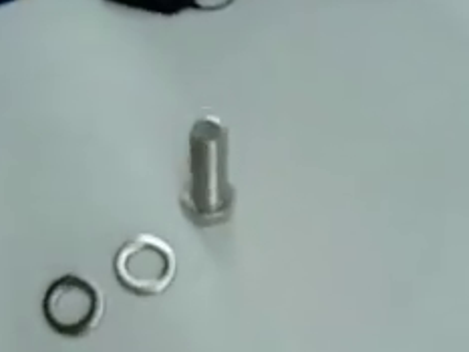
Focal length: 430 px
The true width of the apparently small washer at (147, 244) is 1.3 in.
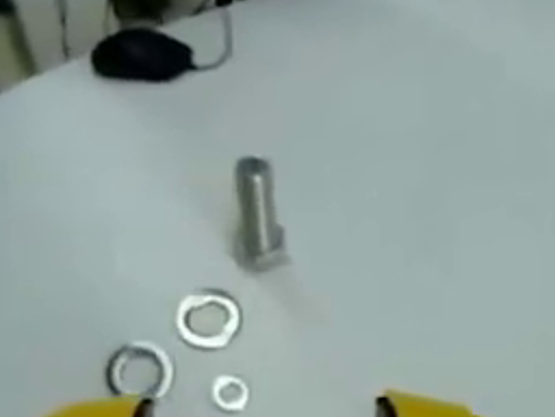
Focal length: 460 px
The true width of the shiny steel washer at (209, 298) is 1.4 in.
